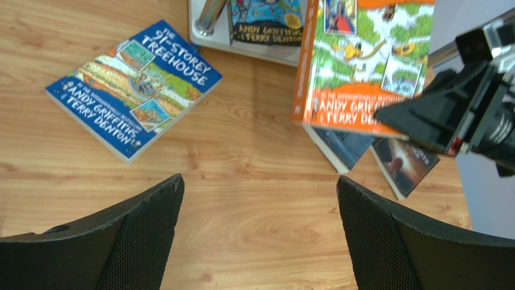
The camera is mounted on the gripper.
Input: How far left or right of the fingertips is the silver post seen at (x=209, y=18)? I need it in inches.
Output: left 3.0 inches
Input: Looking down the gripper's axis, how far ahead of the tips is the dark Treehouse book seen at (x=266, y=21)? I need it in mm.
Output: 313 millimeters
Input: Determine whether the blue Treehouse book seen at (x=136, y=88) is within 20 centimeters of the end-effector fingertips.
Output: no
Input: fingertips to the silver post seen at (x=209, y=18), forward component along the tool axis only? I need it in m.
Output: 0.292 meters
